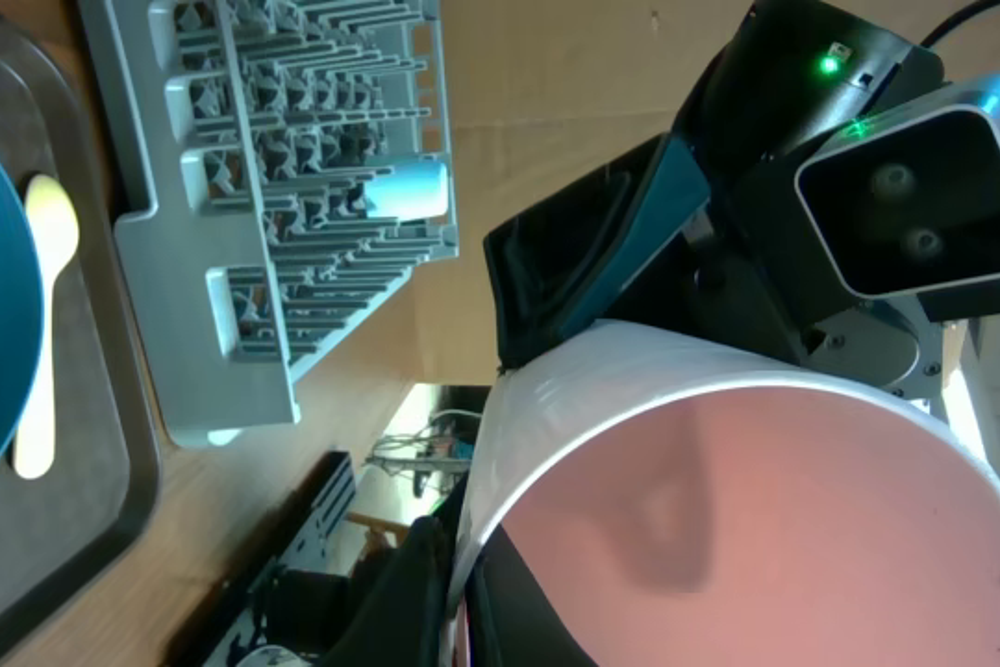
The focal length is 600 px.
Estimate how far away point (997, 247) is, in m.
0.138
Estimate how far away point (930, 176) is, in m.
0.140
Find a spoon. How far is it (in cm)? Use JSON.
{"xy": [50, 215], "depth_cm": 31.5}
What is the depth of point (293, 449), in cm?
59.6
